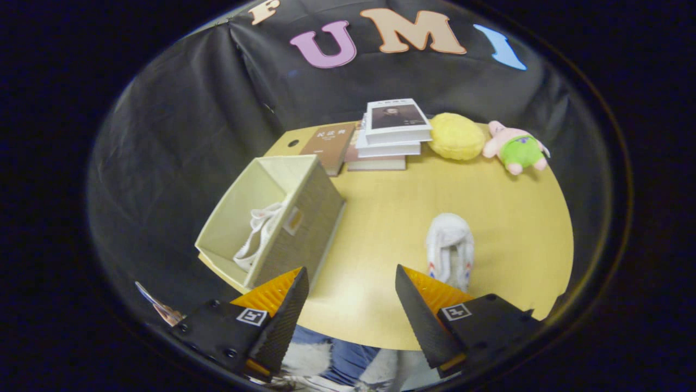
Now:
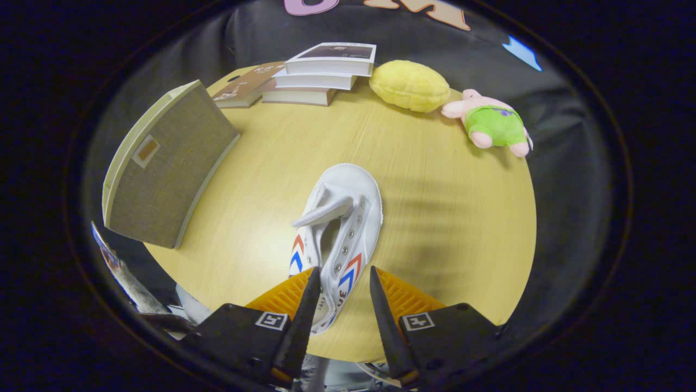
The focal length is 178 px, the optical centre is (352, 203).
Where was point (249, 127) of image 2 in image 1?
[351, 195]
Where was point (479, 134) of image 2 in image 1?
[512, 165]
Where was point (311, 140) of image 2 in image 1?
[408, 200]
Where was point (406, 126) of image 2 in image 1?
[465, 174]
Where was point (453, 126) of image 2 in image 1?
[492, 162]
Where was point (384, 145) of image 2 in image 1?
[457, 194]
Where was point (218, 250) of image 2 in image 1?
[356, 293]
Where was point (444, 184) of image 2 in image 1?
[501, 211]
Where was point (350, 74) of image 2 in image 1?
[418, 141]
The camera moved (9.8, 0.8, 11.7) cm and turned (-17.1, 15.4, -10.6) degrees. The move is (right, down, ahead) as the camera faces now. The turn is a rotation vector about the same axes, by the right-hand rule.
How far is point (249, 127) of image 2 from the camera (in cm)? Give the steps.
Match in image 1: (351, 195)
Lens distortion: too large to triangulate
Depth ≈ 27.5 cm
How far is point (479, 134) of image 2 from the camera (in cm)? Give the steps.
Match in image 1: (512, 165)
Lens distortion: too large to triangulate
Depth ≈ 24.3 cm
